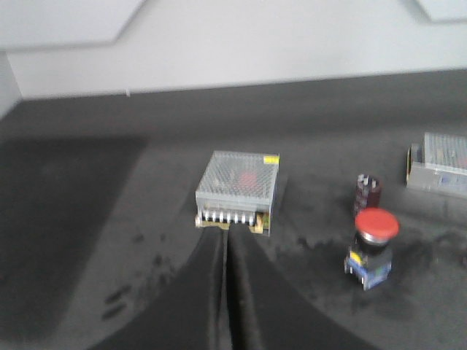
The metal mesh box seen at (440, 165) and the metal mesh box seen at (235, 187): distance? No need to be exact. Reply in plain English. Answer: The real-world distance between the metal mesh box seen at (440, 165) and the metal mesh box seen at (235, 187) is approximately 28 cm.
